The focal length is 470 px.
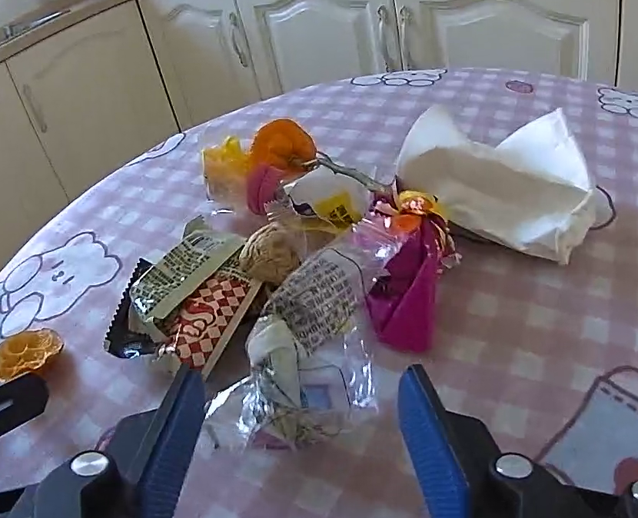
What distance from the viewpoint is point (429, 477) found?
9.1 cm

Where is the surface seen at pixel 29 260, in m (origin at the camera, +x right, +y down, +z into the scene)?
(-0.189, 0.001, 0.271)

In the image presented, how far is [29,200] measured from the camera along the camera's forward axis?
1.107 metres

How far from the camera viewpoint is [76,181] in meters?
1.216

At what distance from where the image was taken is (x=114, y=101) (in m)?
1.234

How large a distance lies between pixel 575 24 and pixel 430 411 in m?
0.755

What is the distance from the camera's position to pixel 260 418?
0.478 feet

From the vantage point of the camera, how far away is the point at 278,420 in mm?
144

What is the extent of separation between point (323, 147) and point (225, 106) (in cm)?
104.6

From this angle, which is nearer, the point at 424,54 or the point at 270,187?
the point at 270,187

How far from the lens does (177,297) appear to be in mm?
184

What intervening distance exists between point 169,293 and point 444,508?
14.0 cm

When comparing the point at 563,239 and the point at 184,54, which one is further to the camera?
the point at 184,54

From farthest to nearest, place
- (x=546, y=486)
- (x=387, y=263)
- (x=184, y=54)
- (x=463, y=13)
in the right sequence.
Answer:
(x=184, y=54), (x=463, y=13), (x=387, y=263), (x=546, y=486)

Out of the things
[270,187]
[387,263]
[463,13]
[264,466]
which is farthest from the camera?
[463,13]

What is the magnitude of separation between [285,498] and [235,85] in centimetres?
118.5

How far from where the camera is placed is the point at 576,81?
0.335 meters

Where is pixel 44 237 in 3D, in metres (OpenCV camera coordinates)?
(-0.189, -0.015, 0.289)

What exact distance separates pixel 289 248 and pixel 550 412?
124 mm

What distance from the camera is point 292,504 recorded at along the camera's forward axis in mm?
139

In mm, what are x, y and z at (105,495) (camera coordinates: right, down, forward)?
(-37, 41, 69)

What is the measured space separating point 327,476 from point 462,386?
0.189 feet

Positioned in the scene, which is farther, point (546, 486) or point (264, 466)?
point (264, 466)
